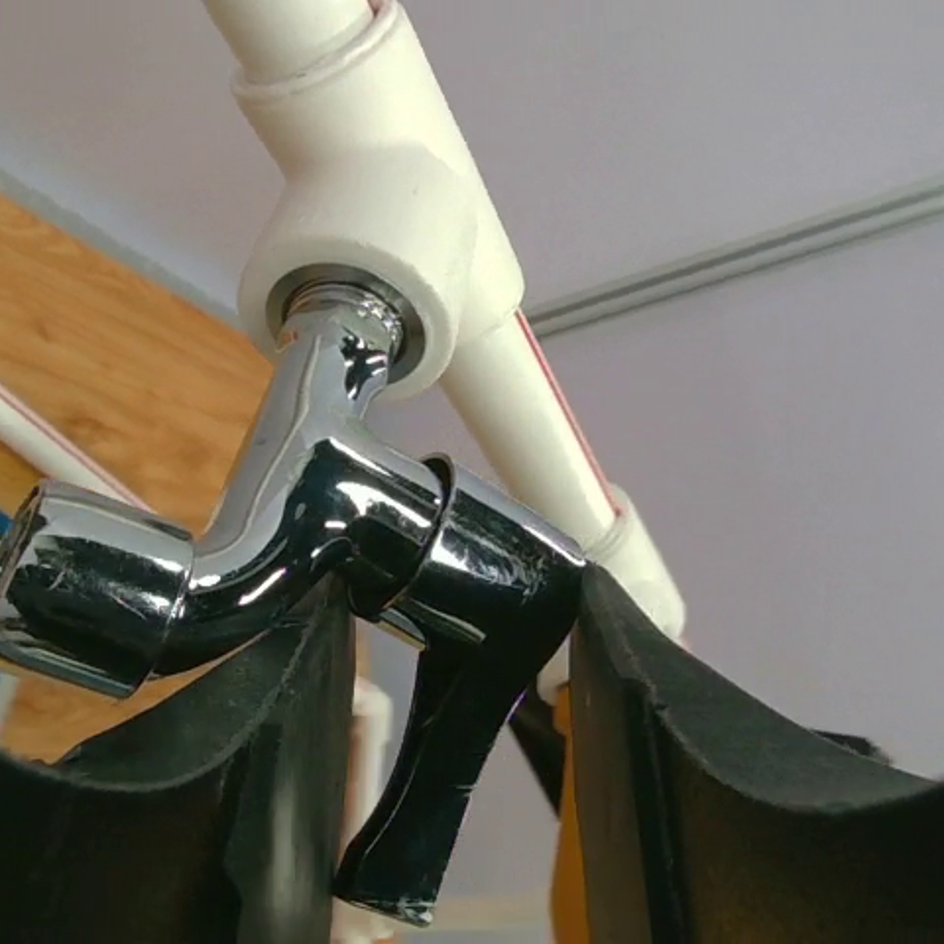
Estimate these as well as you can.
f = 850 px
What lateral offset do the fingertips have to make up to be aligned with the chrome faucet seen at column 117, row 600 in centimetres? Roughly is fine. Leave out the unit. Positive means right. Answer: -4
From where this photo was taken, how far away is the chrome faucet seen at column 117, row 600 in centimetres? Roughly is fine. Leave out the unit. Answer: 11
